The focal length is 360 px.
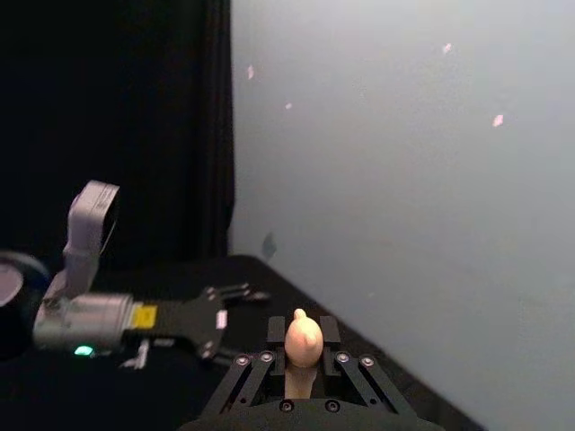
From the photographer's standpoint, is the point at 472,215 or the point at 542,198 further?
the point at 472,215

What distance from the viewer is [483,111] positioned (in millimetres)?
399

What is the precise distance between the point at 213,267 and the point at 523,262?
1.996 feet

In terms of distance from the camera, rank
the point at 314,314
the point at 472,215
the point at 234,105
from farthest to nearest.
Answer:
the point at 234,105 > the point at 314,314 > the point at 472,215

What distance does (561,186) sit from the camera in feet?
1.129

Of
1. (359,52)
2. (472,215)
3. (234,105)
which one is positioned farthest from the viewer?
(234,105)

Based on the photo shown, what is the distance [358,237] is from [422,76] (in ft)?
0.856

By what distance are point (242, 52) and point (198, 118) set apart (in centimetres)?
20.2

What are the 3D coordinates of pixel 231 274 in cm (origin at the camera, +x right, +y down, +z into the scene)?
(-12.0, 13.0, 78.5)

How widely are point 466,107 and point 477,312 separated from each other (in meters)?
0.247

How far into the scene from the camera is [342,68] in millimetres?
586

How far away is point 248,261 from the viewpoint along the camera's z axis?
0.857 metres

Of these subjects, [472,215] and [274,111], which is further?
[274,111]

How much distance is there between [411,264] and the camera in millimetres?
505

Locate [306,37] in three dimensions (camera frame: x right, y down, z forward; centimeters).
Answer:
(4.0, -33.5, 65.9)

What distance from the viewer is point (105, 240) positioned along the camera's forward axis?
0.283m

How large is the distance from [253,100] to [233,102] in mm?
118

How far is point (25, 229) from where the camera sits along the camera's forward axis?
0.794 meters

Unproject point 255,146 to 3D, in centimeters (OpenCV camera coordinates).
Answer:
(-7.3, -16.9, 86.6)

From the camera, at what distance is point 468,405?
17.50 inches

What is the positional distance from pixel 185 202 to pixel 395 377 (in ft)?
2.275

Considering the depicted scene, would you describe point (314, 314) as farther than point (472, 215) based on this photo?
Yes

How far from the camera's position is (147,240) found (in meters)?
0.937
